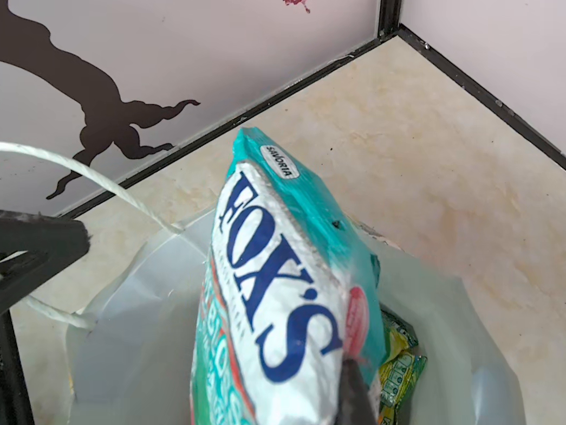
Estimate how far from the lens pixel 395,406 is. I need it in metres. 0.31 metres.
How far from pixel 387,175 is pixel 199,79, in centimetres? 33 centimetres.
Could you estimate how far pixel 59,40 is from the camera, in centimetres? 45 centimetres.
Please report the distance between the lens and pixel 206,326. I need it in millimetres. 116 millimetres.
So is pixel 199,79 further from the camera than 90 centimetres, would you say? No.
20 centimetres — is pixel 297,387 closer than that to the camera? Yes.
